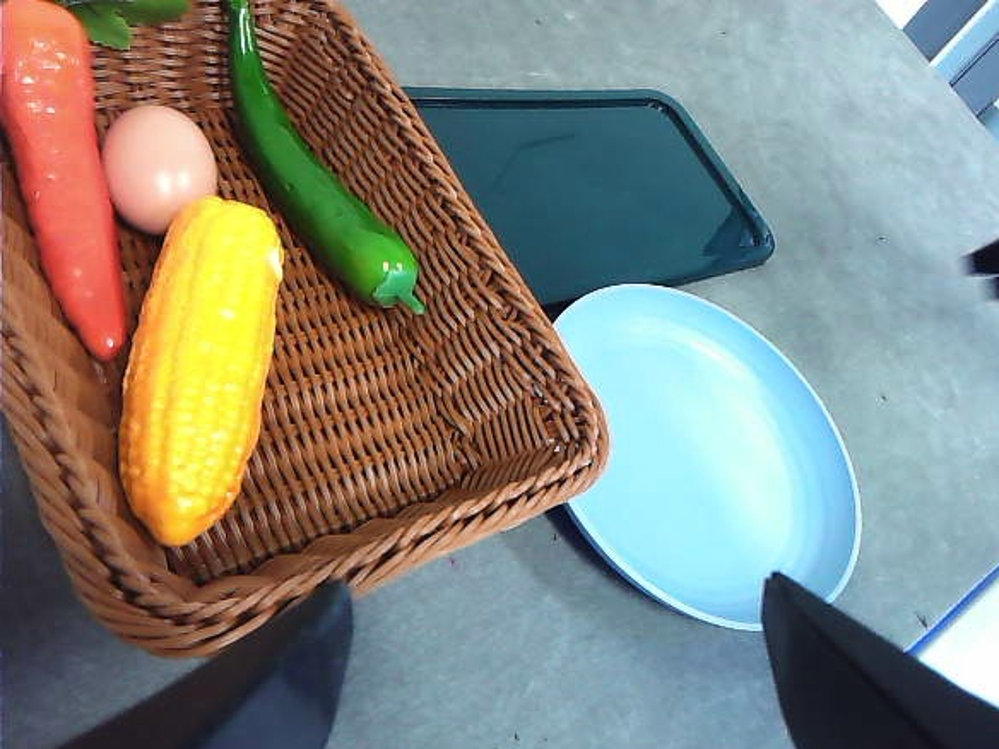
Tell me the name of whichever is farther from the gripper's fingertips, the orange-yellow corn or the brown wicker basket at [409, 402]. the brown wicker basket
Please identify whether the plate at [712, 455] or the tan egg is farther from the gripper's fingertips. the plate
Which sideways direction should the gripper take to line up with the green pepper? left
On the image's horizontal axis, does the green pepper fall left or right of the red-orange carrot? right
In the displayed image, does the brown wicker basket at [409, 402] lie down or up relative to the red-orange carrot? down
